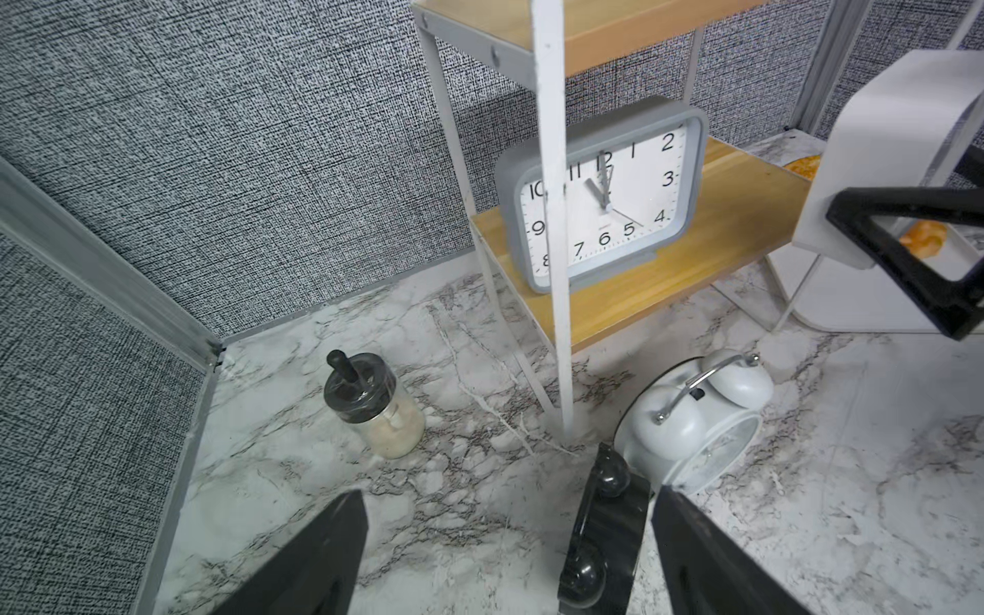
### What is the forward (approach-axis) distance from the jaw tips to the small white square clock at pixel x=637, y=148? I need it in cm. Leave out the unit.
19.1

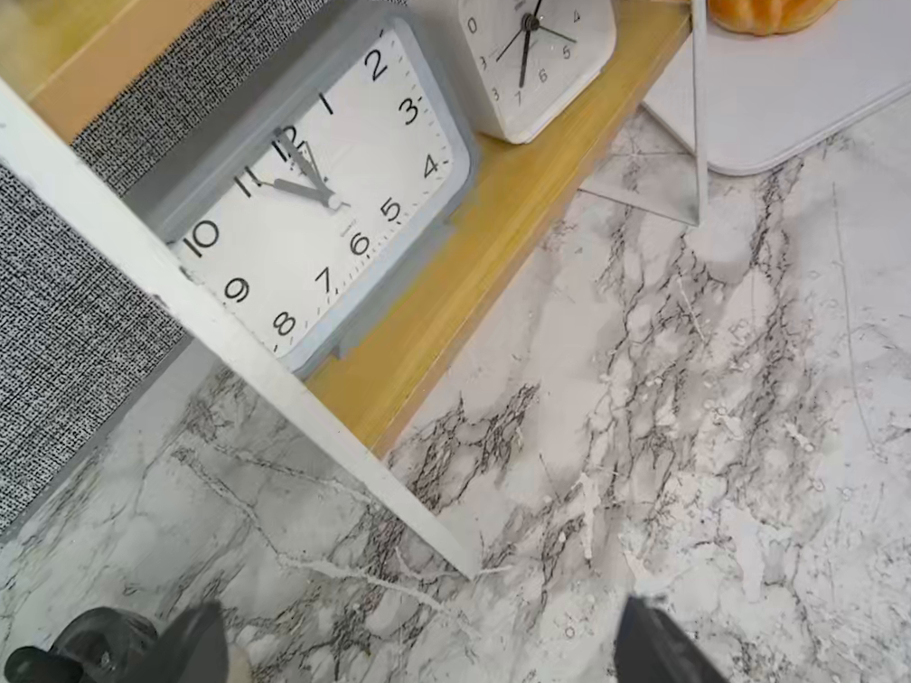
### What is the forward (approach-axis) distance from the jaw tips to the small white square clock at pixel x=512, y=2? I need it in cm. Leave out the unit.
24.1

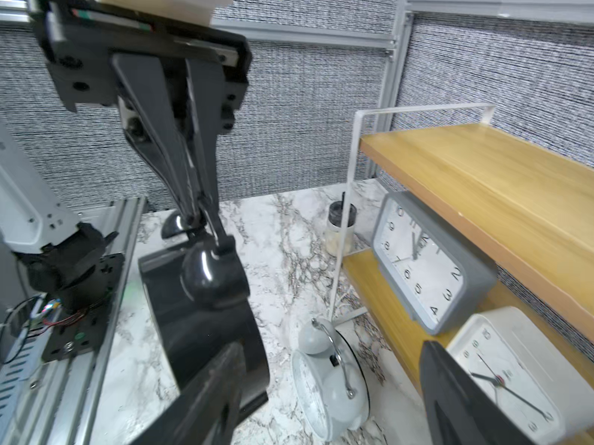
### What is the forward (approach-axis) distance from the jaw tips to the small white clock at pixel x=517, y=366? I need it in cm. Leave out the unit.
6.3

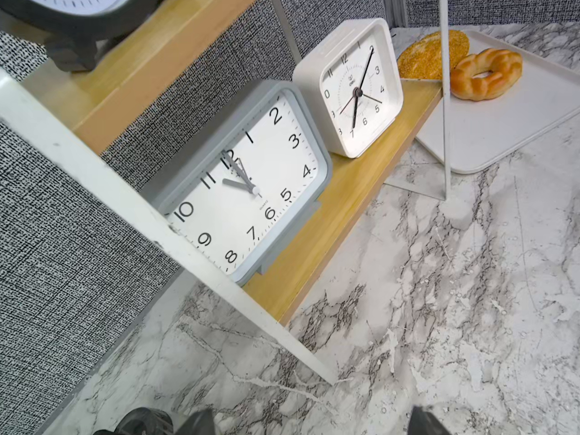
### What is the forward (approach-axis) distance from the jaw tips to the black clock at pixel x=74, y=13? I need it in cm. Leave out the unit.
11.4

